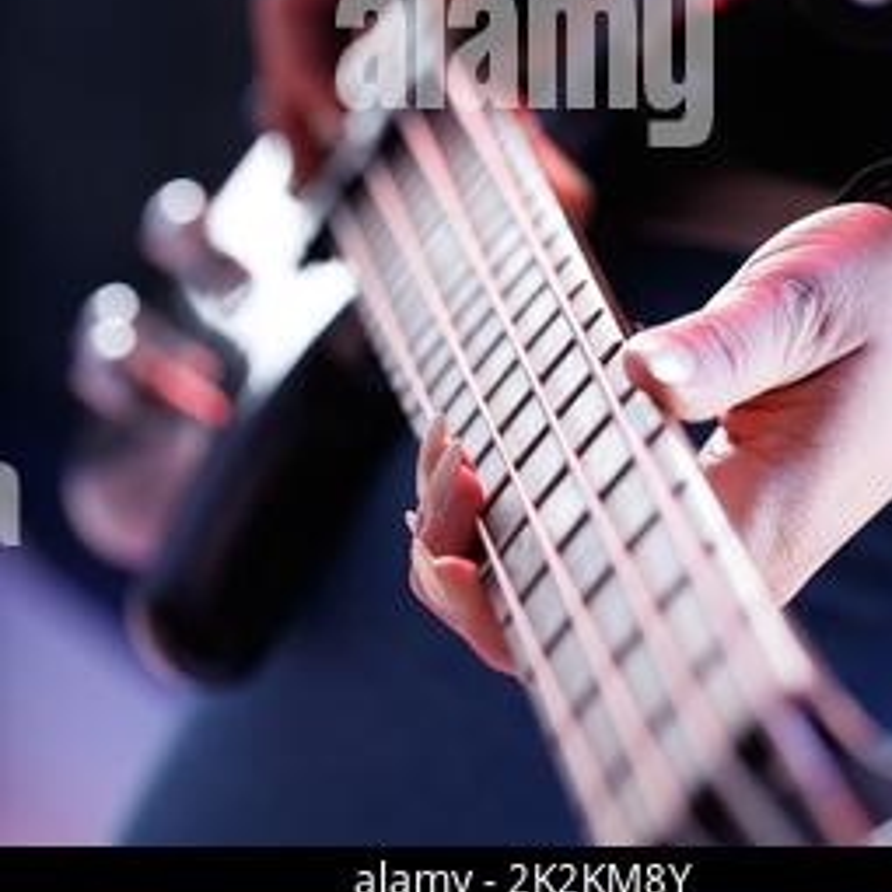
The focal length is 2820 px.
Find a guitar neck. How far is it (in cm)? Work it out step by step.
Location: (585, 498)
Edge pixels: (397, 120), (753, 841)
Size in the image = √((753 - 397)² + (841 - 120)²) = 804 px
Actual size ≈ 30.0 cm
Depth = focal length × actual size / size in the image = 2820 × 30.0 / 804 = 105.2 cm
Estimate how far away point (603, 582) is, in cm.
102.3
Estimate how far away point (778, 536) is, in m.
1.153
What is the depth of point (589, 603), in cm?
102.7
